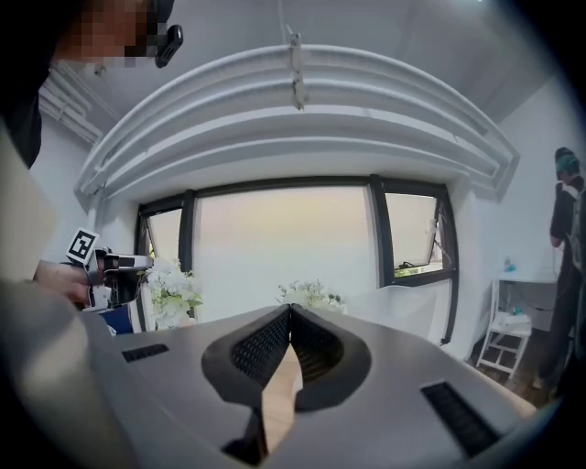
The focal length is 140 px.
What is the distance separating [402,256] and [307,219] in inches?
37.31

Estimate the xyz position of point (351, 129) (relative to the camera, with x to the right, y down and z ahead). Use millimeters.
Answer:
(394, -720, 774)

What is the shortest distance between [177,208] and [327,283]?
1500 millimetres

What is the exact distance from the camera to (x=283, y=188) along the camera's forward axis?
42.82 inches

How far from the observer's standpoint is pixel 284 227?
1.055 meters

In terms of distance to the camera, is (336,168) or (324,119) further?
(336,168)

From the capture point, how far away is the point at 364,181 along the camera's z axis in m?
1.015

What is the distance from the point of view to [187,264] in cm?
101.5

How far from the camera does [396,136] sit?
2.437ft

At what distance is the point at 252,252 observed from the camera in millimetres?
1046

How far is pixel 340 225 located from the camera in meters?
1.030

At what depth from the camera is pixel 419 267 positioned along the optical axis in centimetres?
106.3

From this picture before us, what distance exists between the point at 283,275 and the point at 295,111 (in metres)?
1.101

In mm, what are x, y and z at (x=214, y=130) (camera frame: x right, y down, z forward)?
(-529, -699, 724)

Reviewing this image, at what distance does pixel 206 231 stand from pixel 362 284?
4.446ft

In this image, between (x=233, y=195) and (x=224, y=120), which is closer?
(x=224, y=120)
